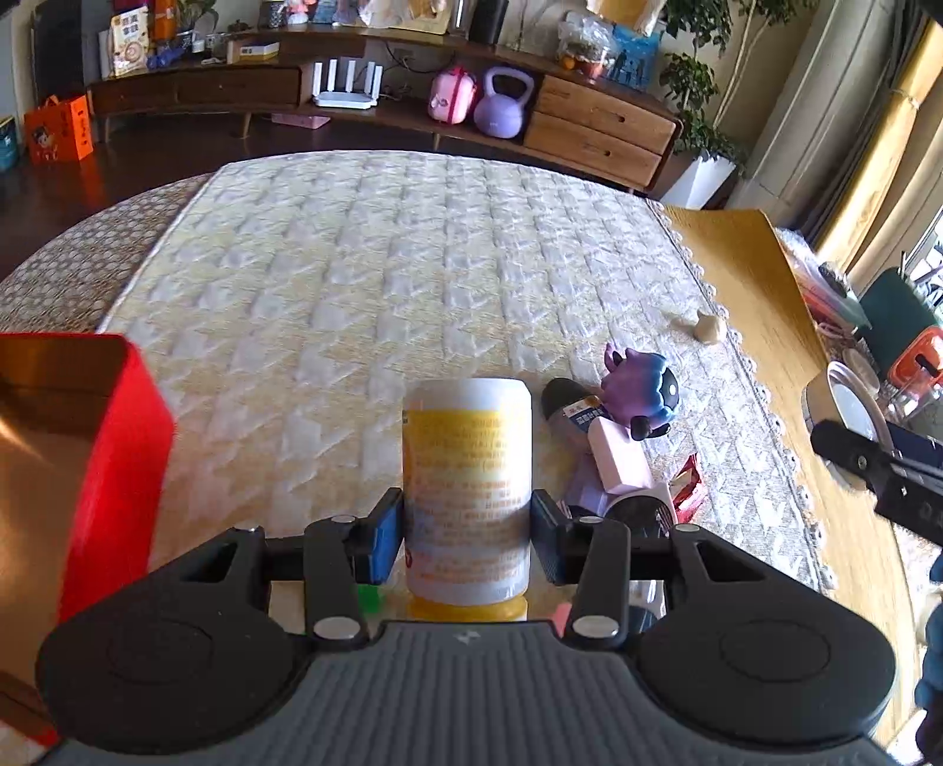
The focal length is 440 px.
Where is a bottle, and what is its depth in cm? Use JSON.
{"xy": [466, 432], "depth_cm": 12.5}
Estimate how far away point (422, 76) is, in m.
1.453
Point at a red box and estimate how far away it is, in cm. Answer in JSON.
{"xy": [96, 464], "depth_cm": 12.3}
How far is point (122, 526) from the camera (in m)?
0.139
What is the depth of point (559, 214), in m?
0.428
